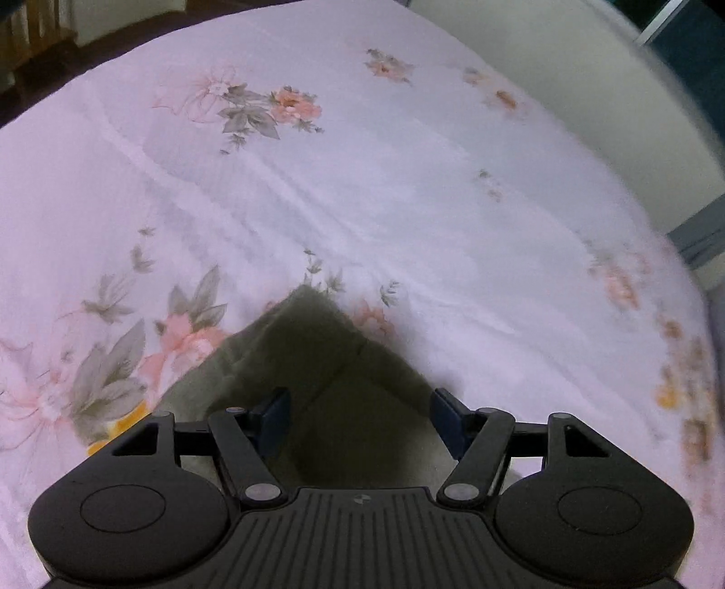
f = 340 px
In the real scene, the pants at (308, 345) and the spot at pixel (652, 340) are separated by 53.5 cm, point to point.
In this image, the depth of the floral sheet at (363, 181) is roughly 28.6 cm.
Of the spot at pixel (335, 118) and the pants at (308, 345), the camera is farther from the spot at pixel (335, 118).
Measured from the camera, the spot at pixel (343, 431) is 19.9 cm away.
